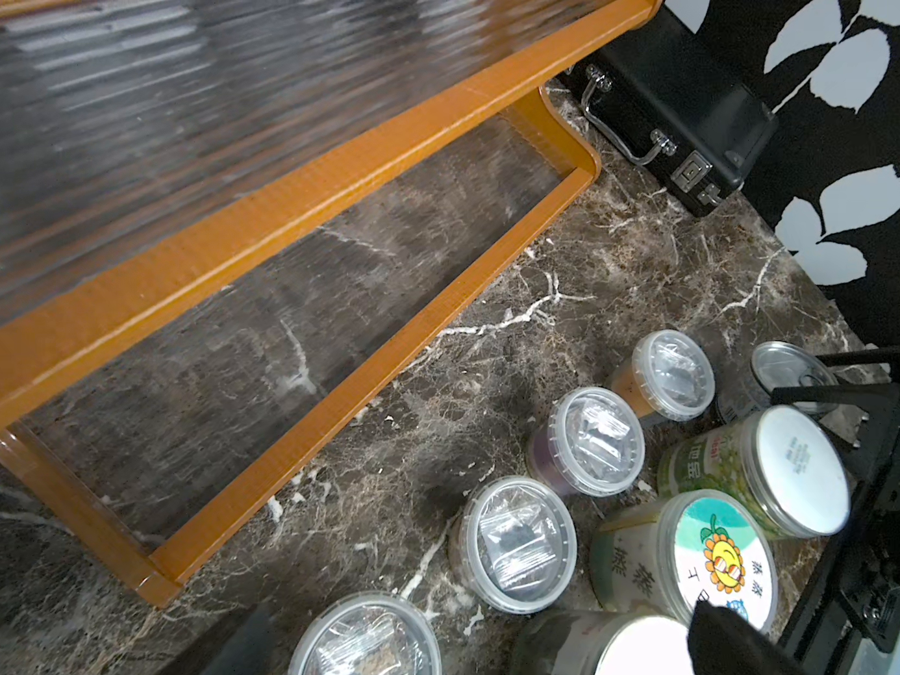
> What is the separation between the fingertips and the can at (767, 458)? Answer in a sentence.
It's 10.9 inches.
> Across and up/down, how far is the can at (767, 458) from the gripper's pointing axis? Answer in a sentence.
Move the gripper 7.6 inches right and 3.5 inches down.
